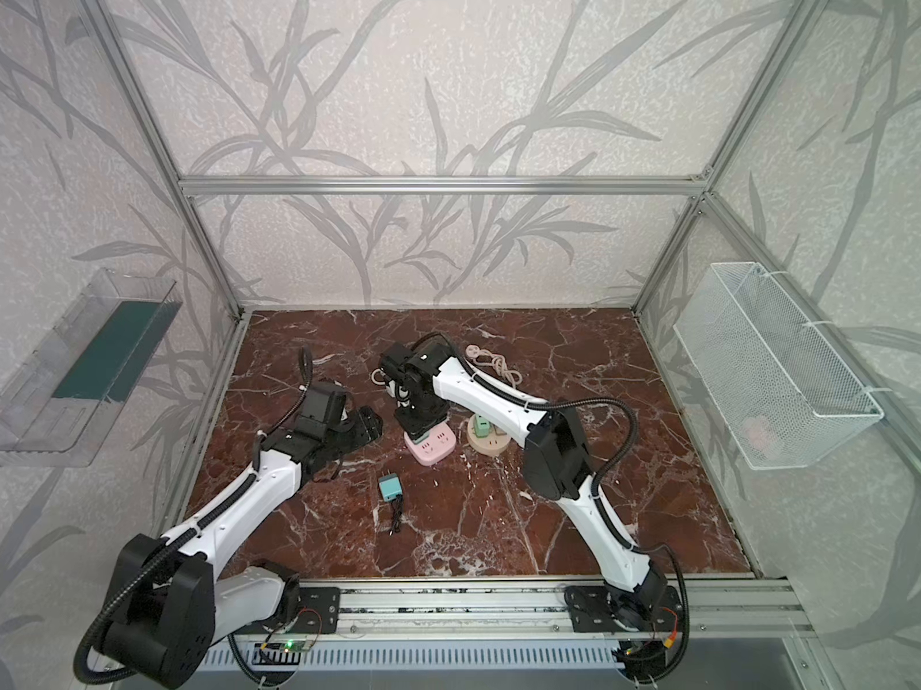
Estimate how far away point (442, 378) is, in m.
0.664
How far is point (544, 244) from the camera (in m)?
1.129
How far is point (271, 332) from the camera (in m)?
1.189
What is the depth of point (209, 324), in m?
1.154
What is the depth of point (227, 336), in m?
1.246
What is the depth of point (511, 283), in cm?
122.5
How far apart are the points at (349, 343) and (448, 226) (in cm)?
41.1
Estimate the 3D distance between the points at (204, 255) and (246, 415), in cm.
42.9
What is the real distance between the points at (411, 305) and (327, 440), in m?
0.666
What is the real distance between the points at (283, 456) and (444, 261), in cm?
74.1
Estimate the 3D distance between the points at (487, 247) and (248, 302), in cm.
71.6
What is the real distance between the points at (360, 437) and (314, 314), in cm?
57.0
